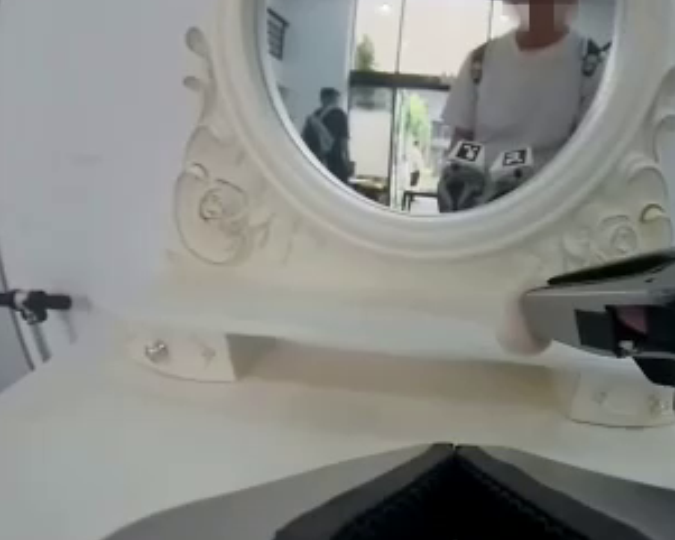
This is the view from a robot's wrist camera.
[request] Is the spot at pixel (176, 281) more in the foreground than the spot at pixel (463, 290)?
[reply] No
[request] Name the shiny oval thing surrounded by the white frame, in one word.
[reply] Mirror
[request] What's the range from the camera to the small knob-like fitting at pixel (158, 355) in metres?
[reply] 0.411
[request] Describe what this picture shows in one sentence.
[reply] A close view of a white vanity with an ornately carved oval mirror, which reflects a person in a pale top holding devices with black-and-white markers, while dark gripper parts show at the edges of the frame.
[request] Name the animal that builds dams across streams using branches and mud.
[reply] The beaver
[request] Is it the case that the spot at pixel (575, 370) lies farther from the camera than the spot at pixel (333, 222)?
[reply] No
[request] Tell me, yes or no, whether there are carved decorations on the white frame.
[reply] Yes, there are.
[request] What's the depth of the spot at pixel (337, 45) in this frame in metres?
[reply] 0.386
